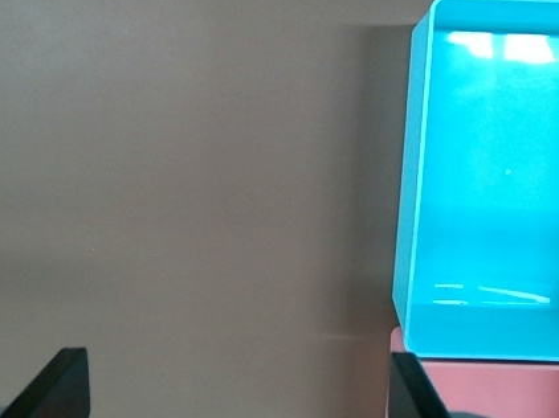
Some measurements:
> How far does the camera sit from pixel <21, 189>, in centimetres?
54.8 centimeters
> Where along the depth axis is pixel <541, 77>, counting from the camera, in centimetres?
51.8 centimeters
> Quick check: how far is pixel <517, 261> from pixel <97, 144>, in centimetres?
46.8 centimeters
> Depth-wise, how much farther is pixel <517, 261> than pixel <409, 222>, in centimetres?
7.9 centimeters
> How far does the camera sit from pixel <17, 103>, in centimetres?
52.9 centimeters
